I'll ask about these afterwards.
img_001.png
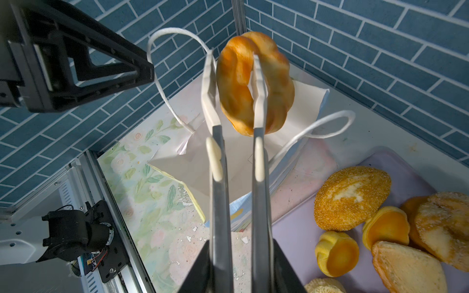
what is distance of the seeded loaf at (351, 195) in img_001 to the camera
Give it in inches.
13.0 in
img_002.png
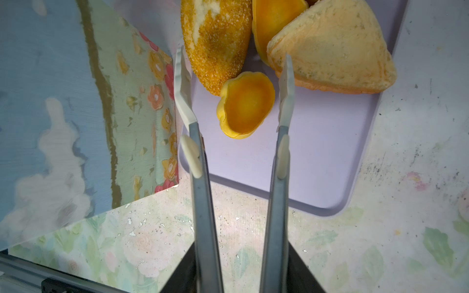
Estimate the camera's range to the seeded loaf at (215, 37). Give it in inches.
8.0 in
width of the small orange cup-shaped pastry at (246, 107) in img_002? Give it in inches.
3.5 in
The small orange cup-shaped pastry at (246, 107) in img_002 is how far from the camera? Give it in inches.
8.3 in
